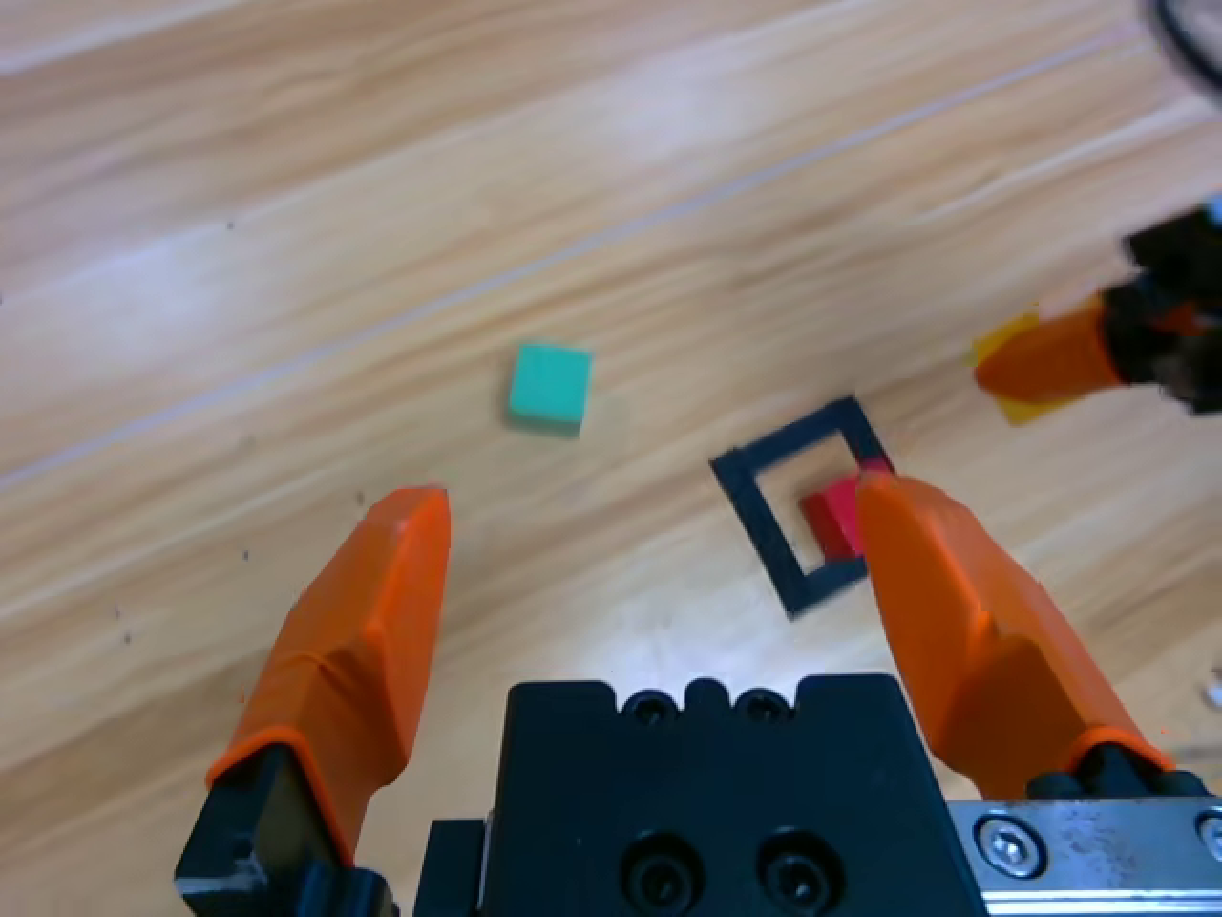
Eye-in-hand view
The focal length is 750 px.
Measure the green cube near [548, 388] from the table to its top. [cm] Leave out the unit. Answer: 4.0
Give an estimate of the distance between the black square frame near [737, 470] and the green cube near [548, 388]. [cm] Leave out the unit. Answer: 12.4
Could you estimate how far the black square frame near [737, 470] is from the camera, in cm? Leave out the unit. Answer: 44.4
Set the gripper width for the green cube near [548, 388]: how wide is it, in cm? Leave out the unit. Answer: 4.0
